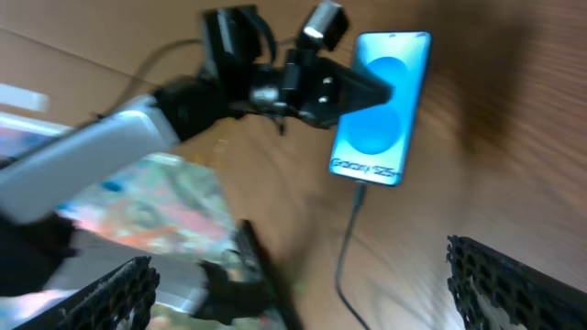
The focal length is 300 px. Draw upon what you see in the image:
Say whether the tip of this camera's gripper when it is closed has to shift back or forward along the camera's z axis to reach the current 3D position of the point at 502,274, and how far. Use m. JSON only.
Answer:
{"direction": "back", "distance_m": 0.025}

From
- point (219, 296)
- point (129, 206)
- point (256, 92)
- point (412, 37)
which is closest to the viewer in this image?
point (412, 37)

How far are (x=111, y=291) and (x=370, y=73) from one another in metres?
0.283

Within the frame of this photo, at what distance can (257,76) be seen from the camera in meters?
0.336

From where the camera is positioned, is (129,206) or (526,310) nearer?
(526,310)

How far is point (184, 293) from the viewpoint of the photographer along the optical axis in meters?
0.430

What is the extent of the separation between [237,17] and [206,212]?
0.920m

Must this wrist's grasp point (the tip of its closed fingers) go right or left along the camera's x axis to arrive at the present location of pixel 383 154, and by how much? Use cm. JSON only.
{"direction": "right", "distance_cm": 8.7}

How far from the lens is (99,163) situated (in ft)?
0.995

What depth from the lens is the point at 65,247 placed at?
34.1 centimetres

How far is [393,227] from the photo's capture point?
15.97 inches

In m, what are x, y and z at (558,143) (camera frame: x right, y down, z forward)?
(0.258, -0.019, 0.285)

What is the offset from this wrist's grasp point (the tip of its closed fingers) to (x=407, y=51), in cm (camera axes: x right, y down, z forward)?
(11.0, -14.0, 18.4)

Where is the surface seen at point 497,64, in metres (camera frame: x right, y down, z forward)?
(0.243, -0.116, 0.346)

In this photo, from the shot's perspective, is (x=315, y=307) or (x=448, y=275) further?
(x=315, y=307)

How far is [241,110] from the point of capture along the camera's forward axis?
1.192ft

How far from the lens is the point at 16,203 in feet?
0.915

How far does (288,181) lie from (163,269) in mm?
295

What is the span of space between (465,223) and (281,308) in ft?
1.134

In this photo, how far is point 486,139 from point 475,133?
0.051 feet

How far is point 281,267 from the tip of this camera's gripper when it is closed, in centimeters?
51.6

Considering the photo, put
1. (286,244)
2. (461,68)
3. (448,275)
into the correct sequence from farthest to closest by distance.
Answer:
(286,244) > (461,68) > (448,275)

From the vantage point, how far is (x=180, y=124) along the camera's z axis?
1.048 ft

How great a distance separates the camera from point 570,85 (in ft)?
0.943

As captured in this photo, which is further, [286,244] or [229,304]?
[286,244]

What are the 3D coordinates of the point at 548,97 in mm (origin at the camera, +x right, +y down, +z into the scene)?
(261, -67, 300)

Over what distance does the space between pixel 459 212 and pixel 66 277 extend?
0.451 metres
